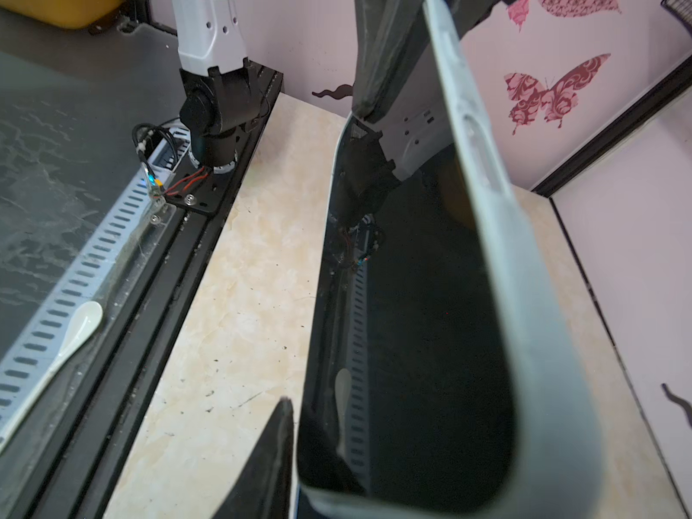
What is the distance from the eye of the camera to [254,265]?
1.267 feet

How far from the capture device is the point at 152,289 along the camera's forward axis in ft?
1.06

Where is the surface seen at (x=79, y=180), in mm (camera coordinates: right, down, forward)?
(-344, -95, 349)

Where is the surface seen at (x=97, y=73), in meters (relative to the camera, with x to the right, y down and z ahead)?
(-0.413, -0.289, 0.446)

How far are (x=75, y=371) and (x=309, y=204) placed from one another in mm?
343

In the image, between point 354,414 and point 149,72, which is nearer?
point 354,414

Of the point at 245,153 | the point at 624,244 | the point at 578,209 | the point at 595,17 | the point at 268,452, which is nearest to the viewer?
the point at 268,452

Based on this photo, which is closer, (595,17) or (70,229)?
(70,229)

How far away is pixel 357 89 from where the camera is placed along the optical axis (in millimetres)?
126

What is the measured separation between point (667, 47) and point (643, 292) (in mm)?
424

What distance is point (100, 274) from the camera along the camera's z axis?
30.8cm

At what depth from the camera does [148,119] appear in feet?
1.44

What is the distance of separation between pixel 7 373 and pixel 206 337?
0.17 meters

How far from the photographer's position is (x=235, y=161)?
442 millimetres

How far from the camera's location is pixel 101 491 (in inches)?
9.27

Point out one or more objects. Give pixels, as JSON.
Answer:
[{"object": "screen", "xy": [426, 315]}, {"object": "case wall", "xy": [520, 293]}]

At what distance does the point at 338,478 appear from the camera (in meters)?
0.07

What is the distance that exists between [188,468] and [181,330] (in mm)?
124
